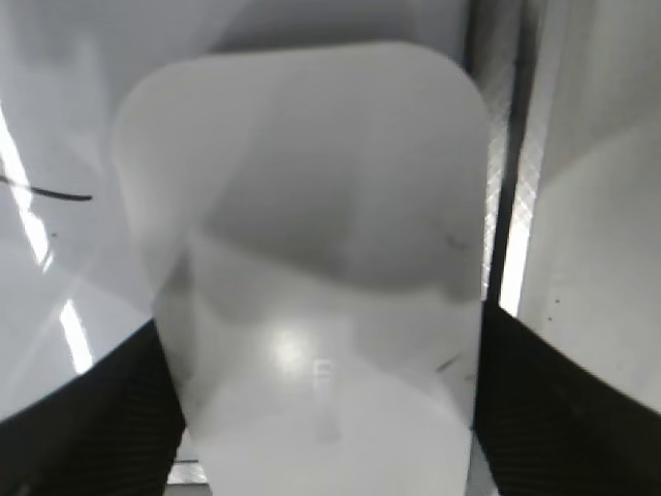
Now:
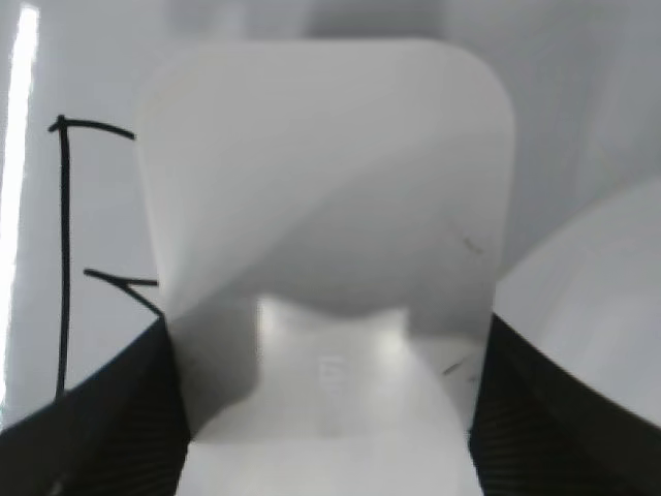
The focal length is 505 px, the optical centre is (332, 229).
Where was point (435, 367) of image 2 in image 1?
moved
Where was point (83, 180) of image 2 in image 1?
out of view
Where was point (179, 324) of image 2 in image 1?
moved
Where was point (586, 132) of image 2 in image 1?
out of view
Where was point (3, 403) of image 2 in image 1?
out of view
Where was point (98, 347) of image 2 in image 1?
out of view
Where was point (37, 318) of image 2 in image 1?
out of view
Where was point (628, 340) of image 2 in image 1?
out of view
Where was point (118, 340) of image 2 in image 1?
out of view
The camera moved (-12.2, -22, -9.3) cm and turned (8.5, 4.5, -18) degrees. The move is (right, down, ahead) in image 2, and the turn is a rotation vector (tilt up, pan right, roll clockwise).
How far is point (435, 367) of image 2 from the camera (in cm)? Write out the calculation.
In image 1: it moved, so can't triangulate
Depth by eye ≈ 9.9 cm
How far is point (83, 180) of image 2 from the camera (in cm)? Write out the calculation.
In image 1: out of view, so can't triangulate
Depth by eye ≈ 13.5 cm
